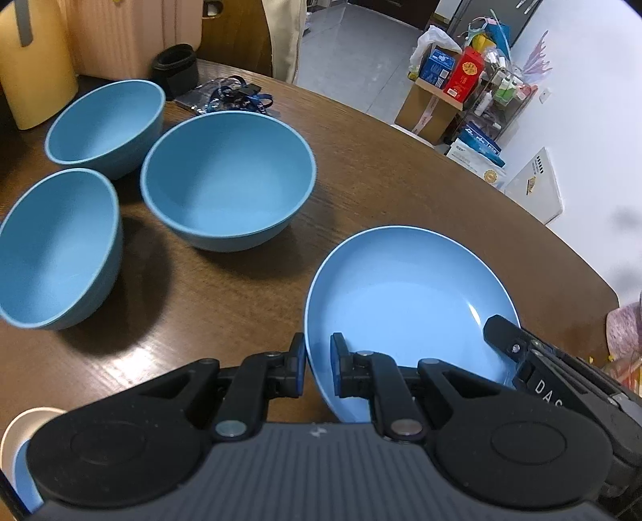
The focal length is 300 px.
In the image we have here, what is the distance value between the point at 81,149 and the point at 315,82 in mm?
1884

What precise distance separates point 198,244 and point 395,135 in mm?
347

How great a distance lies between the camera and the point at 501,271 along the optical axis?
355mm

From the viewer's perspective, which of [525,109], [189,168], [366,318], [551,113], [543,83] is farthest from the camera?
[525,109]

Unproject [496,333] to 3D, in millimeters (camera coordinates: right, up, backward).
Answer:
(119, -44, -174)

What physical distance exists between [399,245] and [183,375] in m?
0.162

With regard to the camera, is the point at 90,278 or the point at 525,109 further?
the point at 525,109

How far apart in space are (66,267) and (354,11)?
4479 mm

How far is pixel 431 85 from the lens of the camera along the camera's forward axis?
1.381m

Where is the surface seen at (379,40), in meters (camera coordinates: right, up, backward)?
(0.635, 2.446, -2.493)

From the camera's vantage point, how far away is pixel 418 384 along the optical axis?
0.091 metres

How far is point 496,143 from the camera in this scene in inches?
60.92

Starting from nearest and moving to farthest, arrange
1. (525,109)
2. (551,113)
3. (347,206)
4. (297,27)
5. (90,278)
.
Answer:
(90,278) < (347,206) < (297,27) < (551,113) < (525,109)

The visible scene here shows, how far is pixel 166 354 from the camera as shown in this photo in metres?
0.227

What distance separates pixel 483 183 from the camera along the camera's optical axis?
43.1 cm

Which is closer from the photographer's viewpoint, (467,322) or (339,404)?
(339,404)

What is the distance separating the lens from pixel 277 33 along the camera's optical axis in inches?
17.96

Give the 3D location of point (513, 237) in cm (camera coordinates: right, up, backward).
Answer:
(29.8, 4.7, -39.3)

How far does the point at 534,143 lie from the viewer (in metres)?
1.092

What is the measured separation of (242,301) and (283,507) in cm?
23.6

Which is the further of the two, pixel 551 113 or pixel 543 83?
pixel 543 83

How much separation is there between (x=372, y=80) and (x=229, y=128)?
7.213 feet

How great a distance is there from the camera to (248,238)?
8.56 inches
